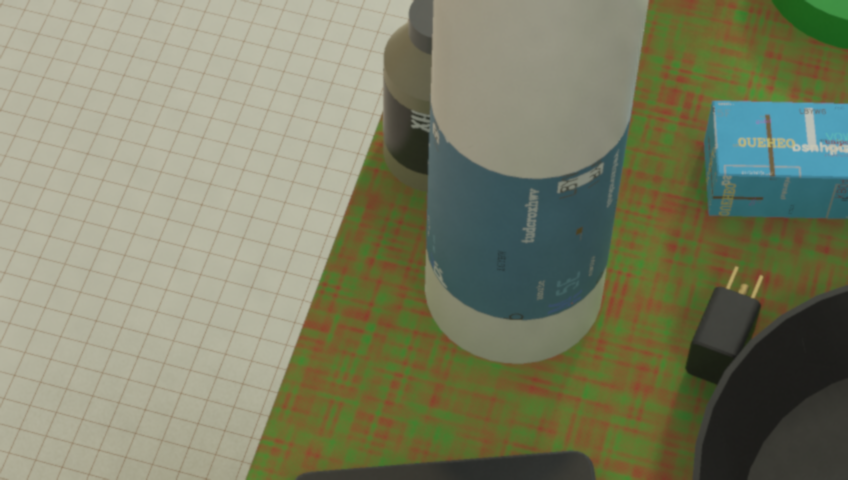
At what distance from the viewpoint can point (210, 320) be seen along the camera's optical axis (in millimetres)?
2084

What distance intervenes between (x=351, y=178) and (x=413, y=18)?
114.7 cm

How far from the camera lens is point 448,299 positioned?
40.87 inches

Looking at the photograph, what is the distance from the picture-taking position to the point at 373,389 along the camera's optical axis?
1048mm

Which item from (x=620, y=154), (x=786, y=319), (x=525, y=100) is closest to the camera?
(x=525, y=100)

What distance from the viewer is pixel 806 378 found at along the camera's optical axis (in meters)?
1.040

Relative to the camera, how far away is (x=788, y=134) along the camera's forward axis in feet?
3.581

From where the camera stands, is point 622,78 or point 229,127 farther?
point 229,127

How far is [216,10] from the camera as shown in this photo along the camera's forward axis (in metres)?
2.296

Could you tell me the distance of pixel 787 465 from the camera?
1024 millimetres

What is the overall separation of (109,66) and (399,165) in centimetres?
119.7

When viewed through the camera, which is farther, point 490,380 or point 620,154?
point 490,380

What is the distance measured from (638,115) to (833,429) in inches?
8.08

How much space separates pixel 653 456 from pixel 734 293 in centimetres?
8.8

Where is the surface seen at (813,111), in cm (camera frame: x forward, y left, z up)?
(110.0, -19.6, 6.5)

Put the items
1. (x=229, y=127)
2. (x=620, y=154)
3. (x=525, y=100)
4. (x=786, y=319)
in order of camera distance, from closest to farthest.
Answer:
(x=525, y=100) < (x=620, y=154) < (x=786, y=319) < (x=229, y=127)

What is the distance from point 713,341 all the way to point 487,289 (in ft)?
0.369

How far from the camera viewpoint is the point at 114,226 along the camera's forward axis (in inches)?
84.34

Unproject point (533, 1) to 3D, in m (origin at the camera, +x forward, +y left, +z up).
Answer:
(0.852, -0.043, 0.093)

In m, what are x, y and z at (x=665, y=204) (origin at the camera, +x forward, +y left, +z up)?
(1.111, -0.123, 0.018)

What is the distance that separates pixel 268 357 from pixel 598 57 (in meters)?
1.226

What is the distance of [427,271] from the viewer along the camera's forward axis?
1.056 metres

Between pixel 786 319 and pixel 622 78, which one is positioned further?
pixel 786 319
